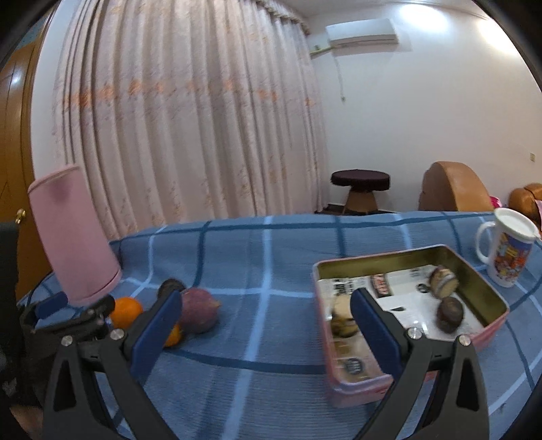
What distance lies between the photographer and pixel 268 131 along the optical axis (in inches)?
59.72

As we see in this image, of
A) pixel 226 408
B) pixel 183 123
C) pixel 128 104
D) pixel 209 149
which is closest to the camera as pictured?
pixel 226 408

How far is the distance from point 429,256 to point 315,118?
88.99 inches

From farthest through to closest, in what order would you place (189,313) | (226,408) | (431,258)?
(431,258) → (189,313) → (226,408)

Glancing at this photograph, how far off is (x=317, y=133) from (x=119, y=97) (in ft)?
6.528

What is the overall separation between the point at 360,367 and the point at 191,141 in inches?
47.73

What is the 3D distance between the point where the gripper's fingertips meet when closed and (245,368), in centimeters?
9.3

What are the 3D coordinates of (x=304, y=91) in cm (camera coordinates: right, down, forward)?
(42.8, -149.5, 181.0)

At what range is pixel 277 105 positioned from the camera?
1.565 metres

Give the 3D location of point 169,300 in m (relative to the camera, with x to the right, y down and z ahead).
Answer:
(-0.047, 0.034, 0.092)

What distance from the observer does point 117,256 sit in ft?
1.172

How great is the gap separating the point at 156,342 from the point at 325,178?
8.297ft

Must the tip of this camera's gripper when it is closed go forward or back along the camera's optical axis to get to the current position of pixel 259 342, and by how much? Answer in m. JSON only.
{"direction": "forward", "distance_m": 0.056}

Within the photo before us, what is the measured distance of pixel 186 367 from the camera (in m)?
0.160

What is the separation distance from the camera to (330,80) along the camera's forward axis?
1877 millimetres

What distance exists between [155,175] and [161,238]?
79.0cm

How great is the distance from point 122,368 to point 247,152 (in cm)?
147.3

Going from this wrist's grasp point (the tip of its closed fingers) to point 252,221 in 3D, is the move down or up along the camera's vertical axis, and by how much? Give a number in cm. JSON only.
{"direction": "up", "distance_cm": 5.2}

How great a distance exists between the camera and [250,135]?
134.0cm

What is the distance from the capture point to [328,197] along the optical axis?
2522 millimetres

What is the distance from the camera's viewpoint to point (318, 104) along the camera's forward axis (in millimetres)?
2025

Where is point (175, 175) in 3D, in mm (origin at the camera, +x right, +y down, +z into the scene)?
(-491, -313, 1050)

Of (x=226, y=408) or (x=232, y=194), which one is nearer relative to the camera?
(x=226, y=408)

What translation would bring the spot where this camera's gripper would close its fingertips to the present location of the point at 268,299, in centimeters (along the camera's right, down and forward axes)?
(0.4, 4.5, 11.3)

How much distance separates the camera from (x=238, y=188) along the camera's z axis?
1.343 m

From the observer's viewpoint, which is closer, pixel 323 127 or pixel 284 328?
pixel 284 328

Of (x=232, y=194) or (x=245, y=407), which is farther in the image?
(x=232, y=194)
